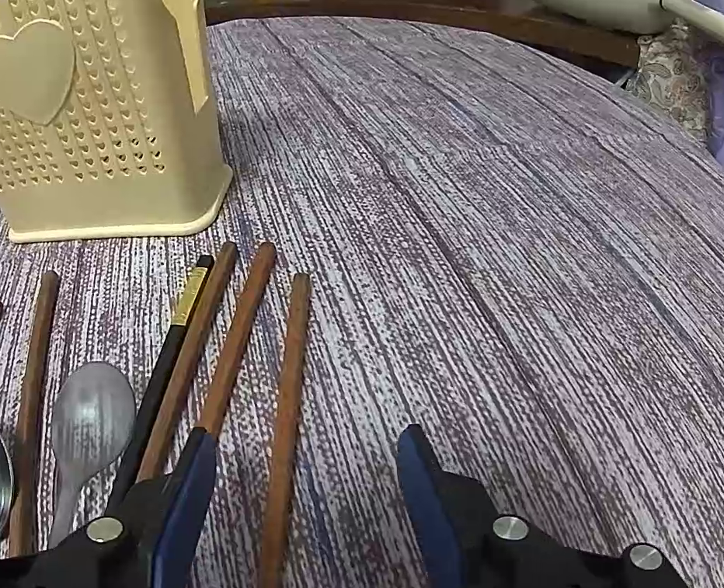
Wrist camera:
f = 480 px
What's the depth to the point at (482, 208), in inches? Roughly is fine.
9 in
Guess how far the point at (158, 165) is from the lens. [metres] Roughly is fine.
0.20 m
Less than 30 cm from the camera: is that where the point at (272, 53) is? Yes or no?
no
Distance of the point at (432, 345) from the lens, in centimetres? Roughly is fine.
17 cm
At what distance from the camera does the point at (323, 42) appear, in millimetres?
442 mm
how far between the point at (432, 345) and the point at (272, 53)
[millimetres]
367 mm
